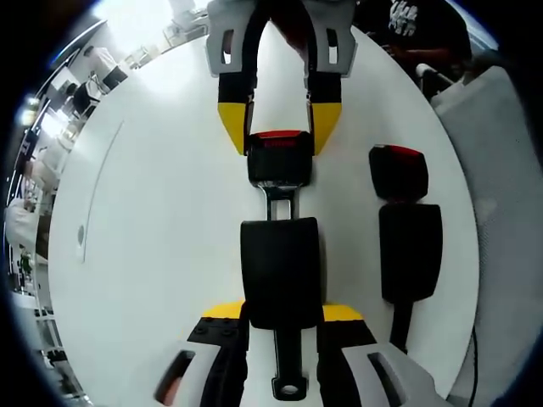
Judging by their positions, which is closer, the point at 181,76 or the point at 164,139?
the point at 164,139

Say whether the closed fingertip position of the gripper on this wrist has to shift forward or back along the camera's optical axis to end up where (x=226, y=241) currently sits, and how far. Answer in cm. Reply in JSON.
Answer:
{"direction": "forward", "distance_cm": 2.9}

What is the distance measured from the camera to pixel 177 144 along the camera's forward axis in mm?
178

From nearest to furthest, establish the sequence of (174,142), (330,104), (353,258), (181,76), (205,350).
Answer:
1. (205,350)
2. (330,104)
3. (353,258)
4. (174,142)
5. (181,76)

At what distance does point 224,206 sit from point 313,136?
0.094 metres

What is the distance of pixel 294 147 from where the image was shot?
133 millimetres

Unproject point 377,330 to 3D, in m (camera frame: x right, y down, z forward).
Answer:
(0.082, 0.097, 0.114)

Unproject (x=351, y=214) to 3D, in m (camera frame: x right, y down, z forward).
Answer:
(0.059, -0.001, 0.140)

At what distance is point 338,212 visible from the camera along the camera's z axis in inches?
5.58

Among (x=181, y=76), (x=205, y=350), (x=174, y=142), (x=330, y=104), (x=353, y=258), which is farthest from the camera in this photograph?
(x=181, y=76)

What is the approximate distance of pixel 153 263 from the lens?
0.146m

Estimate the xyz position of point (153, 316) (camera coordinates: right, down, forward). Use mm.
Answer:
(-133, 106, 132)

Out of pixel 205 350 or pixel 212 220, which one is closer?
pixel 205 350

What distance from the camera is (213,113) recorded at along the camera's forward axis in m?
0.185

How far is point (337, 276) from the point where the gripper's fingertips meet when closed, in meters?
0.044

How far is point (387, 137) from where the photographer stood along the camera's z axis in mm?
156

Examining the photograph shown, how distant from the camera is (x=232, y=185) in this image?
15.6 centimetres

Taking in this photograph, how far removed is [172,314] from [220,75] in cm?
20.6

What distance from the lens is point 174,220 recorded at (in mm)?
154

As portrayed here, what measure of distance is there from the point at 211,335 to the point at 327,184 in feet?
0.449

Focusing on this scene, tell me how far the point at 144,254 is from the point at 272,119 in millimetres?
201

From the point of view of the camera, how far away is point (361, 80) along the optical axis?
18.2 centimetres

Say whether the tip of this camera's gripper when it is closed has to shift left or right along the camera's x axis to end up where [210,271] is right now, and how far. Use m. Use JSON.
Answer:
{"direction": "left", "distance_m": 0.063}

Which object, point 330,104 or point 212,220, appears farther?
point 212,220

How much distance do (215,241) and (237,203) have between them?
38 mm

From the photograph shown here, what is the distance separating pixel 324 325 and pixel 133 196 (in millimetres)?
239

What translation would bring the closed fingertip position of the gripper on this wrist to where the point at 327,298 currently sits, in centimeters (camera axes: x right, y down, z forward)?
(3.3, 0.5, 1.1)
